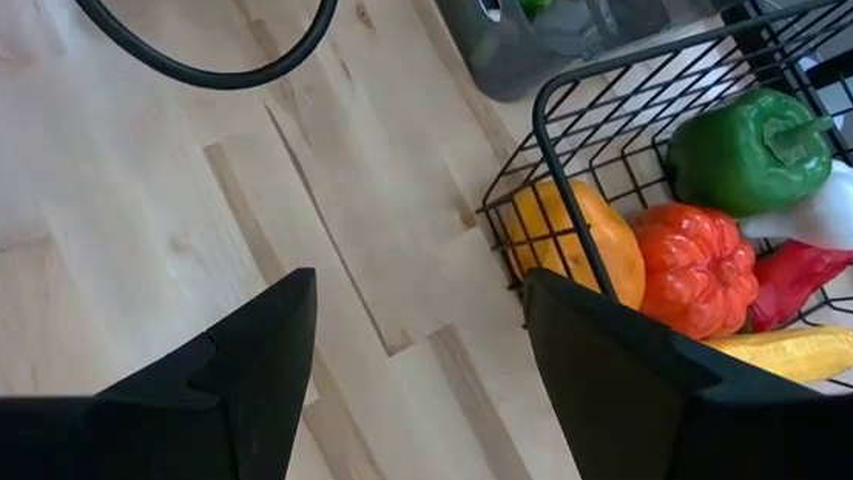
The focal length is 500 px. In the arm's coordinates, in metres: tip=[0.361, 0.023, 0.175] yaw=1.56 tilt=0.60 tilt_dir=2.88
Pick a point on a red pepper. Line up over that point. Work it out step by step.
Red pepper: at (801, 266)
Where the gripper would land: (349, 312)
Gap right in the image ≈ 0.288 m
Gap up in the image ≈ 0.031 m
Image right, in the arm's axes = (cos(yaw), sin(yaw)) = (cos(1.56), sin(1.56)) = (0.011, 1.000)
Image up, in the arm's axes = (-sin(yaw), cos(yaw)) = (-1.000, 0.011)
Move = gap right * image right + gap up * image up = 0.288 * (0.011, 1.000) + 0.031 * (-1.000, 0.011) = (-0.028, 0.288) m
Target = tip + move = (0.361, 0.023) + (-0.028, 0.288) = (0.333, 0.311) m
Distance to move = sqrt((-0.028)^2 + 0.288^2) = 0.289 m
Lined up before moving (within 0.02 m)? 0.289 >= 0.02, so no
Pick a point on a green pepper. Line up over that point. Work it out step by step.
Green pepper: at (750, 152)
Where the gripper would land: (349, 312)
Gap right in the image ≈ 0.221 m
Gap up in the image ≈ 0.090 m
Image right, in the arm's axes = (cos(yaw), sin(yaw)) = (cos(1.56), sin(1.56)) = (0.011, 1.000)
Image up, in the arm's axes = (-sin(yaw), cos(yaw)) = (-1.000, 0.011)
Move = gap right * image right + gap up * image up = 0.221 * (0.011, 1.000) + 0.090 * (-1.000, 0.011) = (-0.088, 0.222) m
Target = tip + move = (0.361, 0.023) + (-0.088, 0.222) = (0.273, 0.245) m
Distance to move = sqrt((-0.088)^2 + 0.222^2) = 0.239 m
Lined up before moving (within 0.02 m)? 0.239 >= 0.02, so no
